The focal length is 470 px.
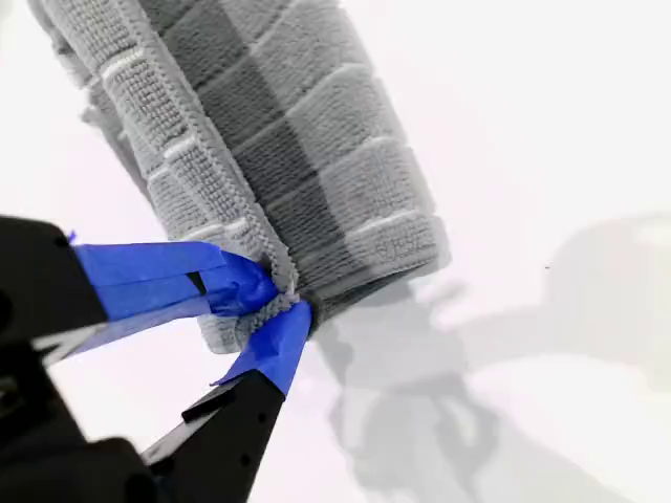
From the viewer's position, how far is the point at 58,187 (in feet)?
0.786

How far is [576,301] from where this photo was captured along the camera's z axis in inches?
6.00

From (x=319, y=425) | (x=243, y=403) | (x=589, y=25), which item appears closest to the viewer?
(x=243, y=403)

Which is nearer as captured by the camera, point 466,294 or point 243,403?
point 243,403

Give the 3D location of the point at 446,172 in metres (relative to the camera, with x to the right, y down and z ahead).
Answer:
(0.036, -0.027, 0.162)

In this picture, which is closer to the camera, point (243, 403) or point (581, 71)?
point (243, 403)

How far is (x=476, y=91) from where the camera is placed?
5.89 inches

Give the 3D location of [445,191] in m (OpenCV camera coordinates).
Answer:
(0.036, -0.021, 0.164)

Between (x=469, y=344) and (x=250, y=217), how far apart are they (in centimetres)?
8.9

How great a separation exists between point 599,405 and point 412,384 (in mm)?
61

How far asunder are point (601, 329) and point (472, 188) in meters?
0.061

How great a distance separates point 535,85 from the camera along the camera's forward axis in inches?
5.61

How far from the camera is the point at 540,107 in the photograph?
14.4 cm

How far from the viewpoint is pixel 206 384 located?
21.6 centimetres

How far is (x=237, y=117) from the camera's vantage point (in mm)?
147

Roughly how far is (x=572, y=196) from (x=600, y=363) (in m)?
0.054

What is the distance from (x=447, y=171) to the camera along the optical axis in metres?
0.161
